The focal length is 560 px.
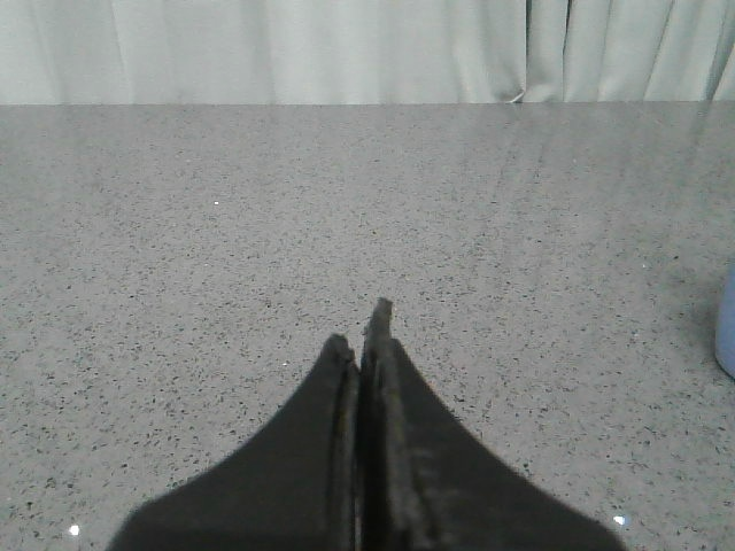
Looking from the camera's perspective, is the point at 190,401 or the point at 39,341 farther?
the point at 39,341

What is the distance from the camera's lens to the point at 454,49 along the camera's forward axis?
750 mm

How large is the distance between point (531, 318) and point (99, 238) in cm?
34.9

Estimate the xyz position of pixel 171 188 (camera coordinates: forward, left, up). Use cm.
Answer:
(54.5, 19.0, 5.9)

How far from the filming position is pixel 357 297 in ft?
1.340

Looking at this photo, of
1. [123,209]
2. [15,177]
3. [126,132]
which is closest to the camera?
[123,209]

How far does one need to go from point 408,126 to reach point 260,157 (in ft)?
0.646

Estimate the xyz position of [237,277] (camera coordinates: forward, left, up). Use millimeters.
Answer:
(427, 100, -21)

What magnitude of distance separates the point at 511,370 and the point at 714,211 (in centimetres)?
31.8

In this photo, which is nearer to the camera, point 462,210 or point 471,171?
point 462,210

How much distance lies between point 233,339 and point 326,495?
318mm

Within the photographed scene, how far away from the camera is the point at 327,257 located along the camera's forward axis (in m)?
0.452

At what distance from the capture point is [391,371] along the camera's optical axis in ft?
0.331

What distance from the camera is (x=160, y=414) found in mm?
315

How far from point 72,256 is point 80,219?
0.197 ft

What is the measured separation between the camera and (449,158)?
62.1 centimetres

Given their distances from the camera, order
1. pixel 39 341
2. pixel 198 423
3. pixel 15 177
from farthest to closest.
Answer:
1. pixel 15 177
2. pixel 39 341
3. pixel 198 423

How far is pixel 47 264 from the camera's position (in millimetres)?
434

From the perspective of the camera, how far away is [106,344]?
36.1 centimetres

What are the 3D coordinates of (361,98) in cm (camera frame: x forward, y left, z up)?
(77.2, 1.0, 20.8)

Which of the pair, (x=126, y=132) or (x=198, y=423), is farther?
(x=126, y=132)

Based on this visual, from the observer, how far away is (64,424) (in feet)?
1.012

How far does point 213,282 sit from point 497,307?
0.209m
